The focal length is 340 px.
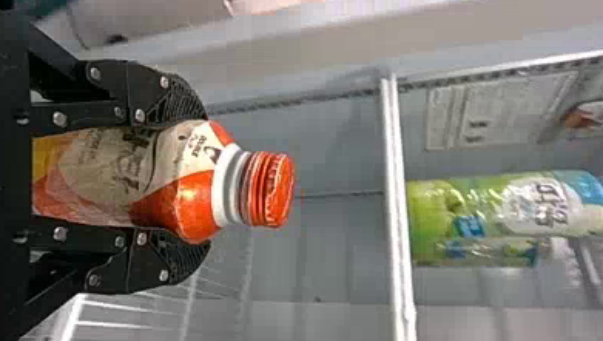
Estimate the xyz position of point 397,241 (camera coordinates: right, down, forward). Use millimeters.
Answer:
(71, 53, 246)

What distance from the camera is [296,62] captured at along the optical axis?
1.120 ft

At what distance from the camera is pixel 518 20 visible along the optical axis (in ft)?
0.903

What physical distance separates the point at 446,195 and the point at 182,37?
30.2 centimetres

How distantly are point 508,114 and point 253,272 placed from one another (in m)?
0.491

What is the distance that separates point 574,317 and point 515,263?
0.179m

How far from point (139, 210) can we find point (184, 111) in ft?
0.167

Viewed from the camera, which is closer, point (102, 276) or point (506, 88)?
point (102, 276)

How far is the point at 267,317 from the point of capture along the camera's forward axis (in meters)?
0.584

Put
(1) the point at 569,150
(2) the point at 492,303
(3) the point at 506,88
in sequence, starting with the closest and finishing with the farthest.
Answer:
(3) the point at 506,88 → (1) the point at 569,150 → (2) the point at 492,303

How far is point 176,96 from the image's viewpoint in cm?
15.8

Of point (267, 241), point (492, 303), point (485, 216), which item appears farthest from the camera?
point (267, 241)

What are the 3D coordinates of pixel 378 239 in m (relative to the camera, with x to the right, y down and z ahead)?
(0.139, 0.125, 0.596)

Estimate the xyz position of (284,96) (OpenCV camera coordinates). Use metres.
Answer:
(-0.019, -0.085, 0.387)

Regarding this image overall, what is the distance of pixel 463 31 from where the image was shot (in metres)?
0.291

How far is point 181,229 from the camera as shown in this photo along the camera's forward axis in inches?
5.71

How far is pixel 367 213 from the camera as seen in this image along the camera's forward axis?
0.621m

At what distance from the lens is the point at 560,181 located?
250 millimetres

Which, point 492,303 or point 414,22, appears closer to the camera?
point 414,22

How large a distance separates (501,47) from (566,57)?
65 mm

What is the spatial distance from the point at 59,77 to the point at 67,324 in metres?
0.251

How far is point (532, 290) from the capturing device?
1.626ft

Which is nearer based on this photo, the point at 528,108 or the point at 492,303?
the point at 528,108
